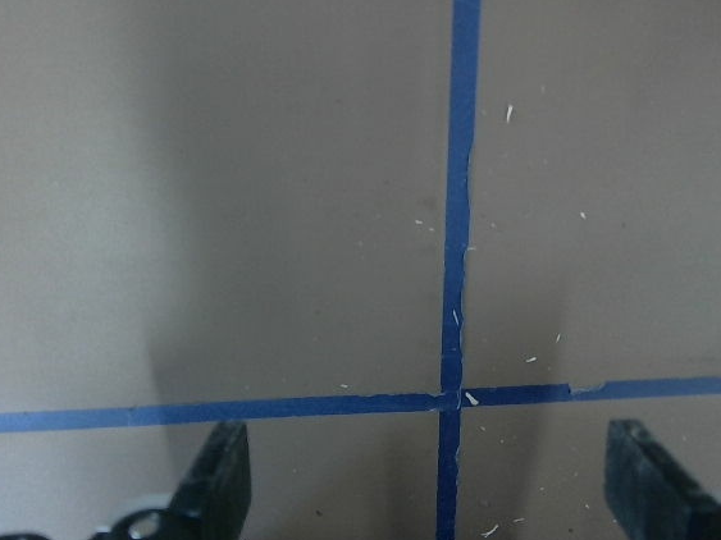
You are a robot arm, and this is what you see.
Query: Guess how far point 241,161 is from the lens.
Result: Around 0.229 m.
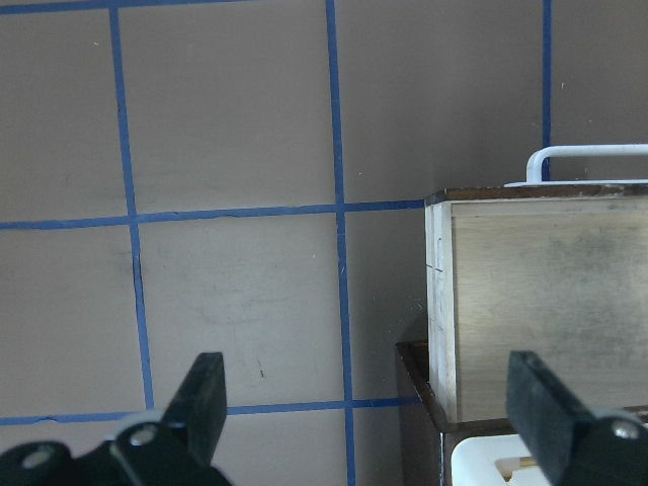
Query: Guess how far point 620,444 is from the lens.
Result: Around 0.094 m.
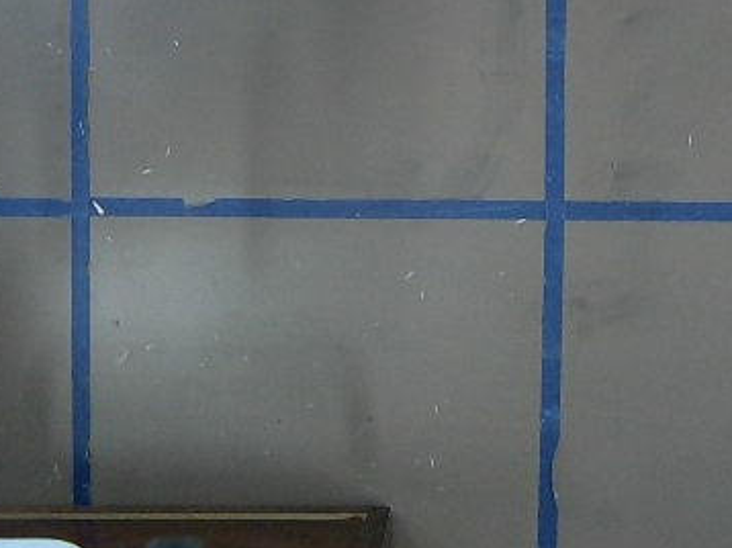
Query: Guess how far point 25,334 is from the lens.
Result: Around 0.512 m.
